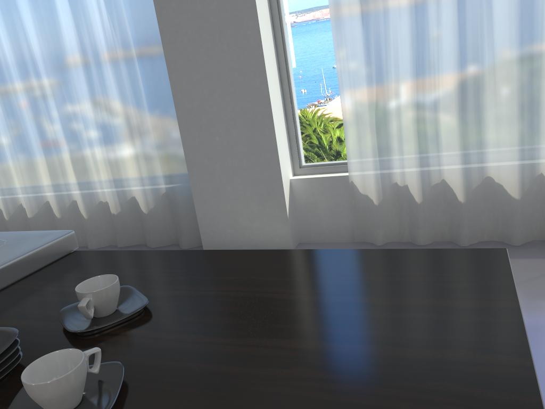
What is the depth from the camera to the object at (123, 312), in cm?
89.0
